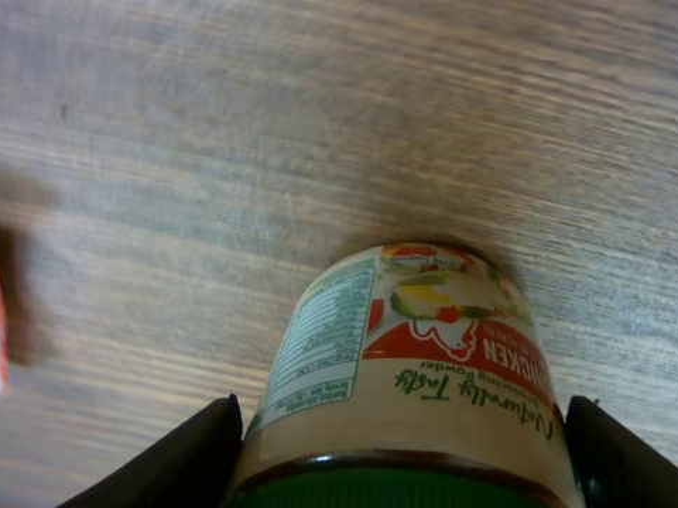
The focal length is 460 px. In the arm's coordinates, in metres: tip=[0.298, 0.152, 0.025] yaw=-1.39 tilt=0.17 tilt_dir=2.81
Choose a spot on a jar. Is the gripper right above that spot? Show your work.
Jar: at (408, 418)
Going straight down, the gripper lands at: (411, 303)
Gap right in the image ~ 0.003 m
Gap up in the image ~ 0.024 m (as if seen from straight overhead; perspective puts the point's pixel below the landing spot)
Image right, in the arm's axes = (cos(yaw), sin(yaw)) = (cos(-1.39), sin(-1.39)) = (0.180, -0.984)
Image up, in the arm's axes = (-sin(yaw), cos(yaw)) = (0.984, 0.180)
Move = gap right * image right + gap up * image up = 0.003 * (0.180, -0.984) + 0.024 * (0.984, 0.180) = (0.024, 0.001) m
New position = tip + move = (0.298, 0.152) + (0.024, 0.001) = (0.322, 0.153) m
Length of the move = sqrt(0.024**2 + 0.001**2) = 0.024 m
Lined up (within 0.02 m)? 0.024 >= 0.02, so no
